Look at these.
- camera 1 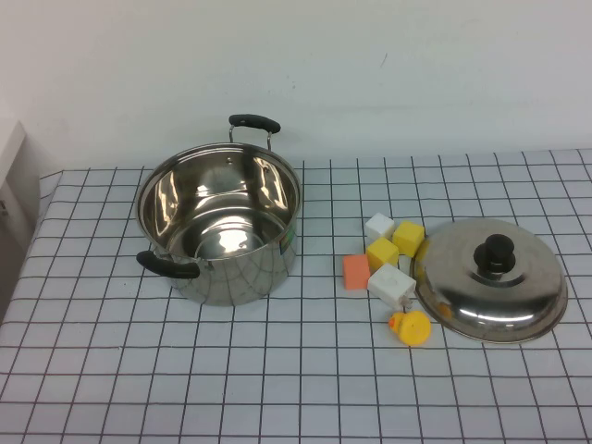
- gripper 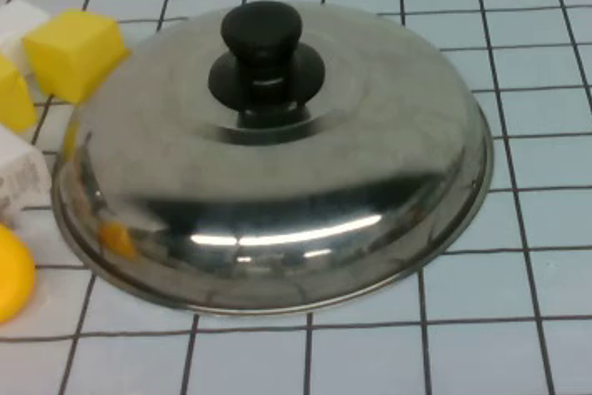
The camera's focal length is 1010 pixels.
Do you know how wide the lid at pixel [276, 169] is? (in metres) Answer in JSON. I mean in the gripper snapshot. {"answer_m": 0.144}
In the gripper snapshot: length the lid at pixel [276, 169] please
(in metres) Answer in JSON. {"answer_m": 0.208}
